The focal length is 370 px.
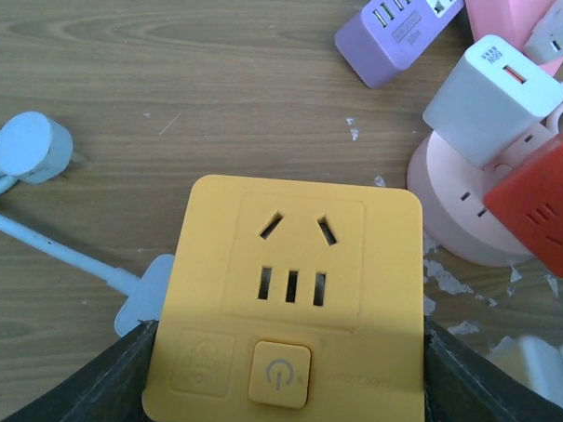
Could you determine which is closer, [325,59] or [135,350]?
[135,350]

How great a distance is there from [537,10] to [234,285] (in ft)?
0.966

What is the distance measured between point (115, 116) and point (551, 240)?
263mm

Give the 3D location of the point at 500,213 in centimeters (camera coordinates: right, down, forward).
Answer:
(12.1, 0.1, 19.9)

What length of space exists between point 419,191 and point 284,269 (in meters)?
0.163

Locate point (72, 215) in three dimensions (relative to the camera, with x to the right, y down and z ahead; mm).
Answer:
(-121, 2, 210)

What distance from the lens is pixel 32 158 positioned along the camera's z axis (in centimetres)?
18.2

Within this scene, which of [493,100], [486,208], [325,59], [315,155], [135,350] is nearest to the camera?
[135,350]

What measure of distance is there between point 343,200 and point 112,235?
0.535ft

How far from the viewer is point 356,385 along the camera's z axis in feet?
0.241

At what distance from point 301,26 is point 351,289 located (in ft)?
0.851

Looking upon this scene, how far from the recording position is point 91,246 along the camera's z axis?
0.204m

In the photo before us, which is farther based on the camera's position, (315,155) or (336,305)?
(315,155)

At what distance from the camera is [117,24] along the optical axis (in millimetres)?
266

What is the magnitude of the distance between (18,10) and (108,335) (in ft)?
0.798

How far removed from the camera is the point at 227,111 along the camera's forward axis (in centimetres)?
24.7

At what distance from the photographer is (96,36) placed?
260 mm

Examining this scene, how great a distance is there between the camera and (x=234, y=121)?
0.244 metres

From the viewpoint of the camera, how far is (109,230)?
208 mm

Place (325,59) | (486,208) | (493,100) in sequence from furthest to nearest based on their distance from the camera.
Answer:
(325,59), (486,208), (493,100)

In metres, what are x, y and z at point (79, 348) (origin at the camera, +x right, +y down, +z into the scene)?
(-0.103, 0.070, 0.184)

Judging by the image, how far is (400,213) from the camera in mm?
87

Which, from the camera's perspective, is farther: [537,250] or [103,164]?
[103,164]
